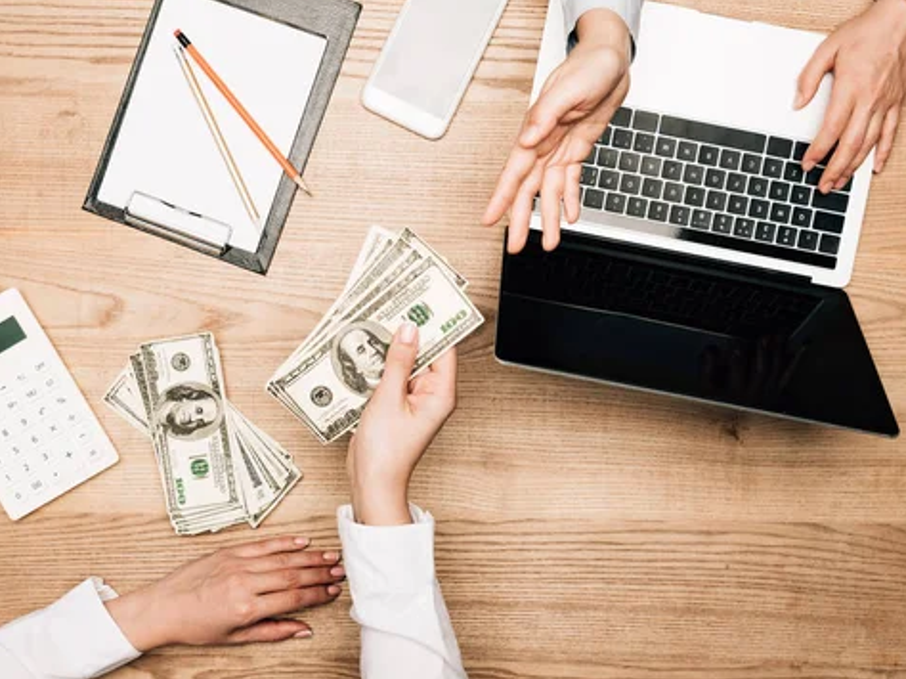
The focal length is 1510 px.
[request] How broad is the white paper on clipboard located at (x=182, y=131)? I need it in metres. Format: JSON
[reply] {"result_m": 0.14}
[request] need width of the laptop
I need it in metres. Format: JSON
[reply] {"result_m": 0.30}
[request] Along the viewing direction, how far away is the laptop keyboard? I need it in metres. Format: JSON
[reply] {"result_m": 1.23}
